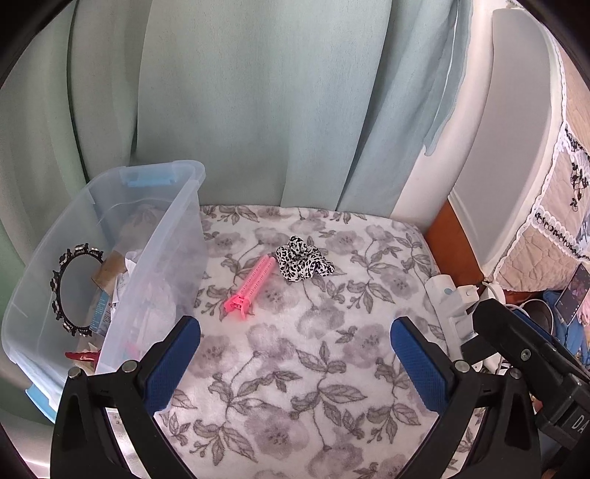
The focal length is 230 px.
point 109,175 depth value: 24 centimetres
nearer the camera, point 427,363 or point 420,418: point 427,363
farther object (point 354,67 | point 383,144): point 383,144
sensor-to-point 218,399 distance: 21 centimetres
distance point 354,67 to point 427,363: 31 centimetres
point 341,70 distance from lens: 21 centimetres
